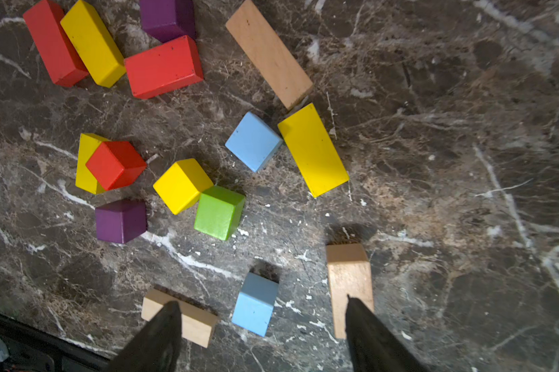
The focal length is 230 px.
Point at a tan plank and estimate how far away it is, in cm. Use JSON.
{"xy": [249, 28], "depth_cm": 16.6}
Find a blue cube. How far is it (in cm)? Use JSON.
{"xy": [254, 142], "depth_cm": 16.3}
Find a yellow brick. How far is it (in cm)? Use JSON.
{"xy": [306, 136], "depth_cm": 16.9}
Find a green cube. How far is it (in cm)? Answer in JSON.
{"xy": [220, 208], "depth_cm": 17.7}
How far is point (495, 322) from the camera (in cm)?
17.8
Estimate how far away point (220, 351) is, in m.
0.238
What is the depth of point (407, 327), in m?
0.193
